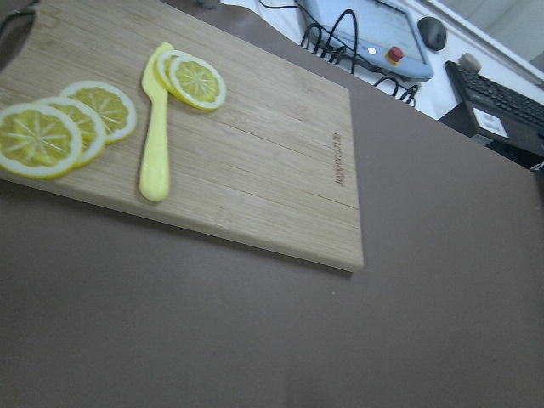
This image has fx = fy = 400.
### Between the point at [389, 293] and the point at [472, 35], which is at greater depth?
I'd go with the point at [472, 35].

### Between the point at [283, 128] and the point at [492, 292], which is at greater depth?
I'd go with the point at [492, 292].

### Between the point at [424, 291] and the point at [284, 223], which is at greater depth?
I'd go with the point at [424, 291].

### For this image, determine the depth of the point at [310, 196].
38.5 cm or so.

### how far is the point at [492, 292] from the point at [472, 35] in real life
My estimate is 91.9 cm.

